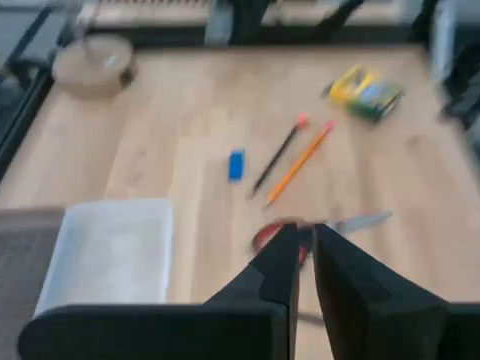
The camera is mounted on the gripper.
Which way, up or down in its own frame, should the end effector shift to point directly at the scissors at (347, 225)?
Down
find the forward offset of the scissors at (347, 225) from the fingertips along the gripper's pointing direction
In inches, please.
Roughly 11.7in
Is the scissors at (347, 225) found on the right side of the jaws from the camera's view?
Yes
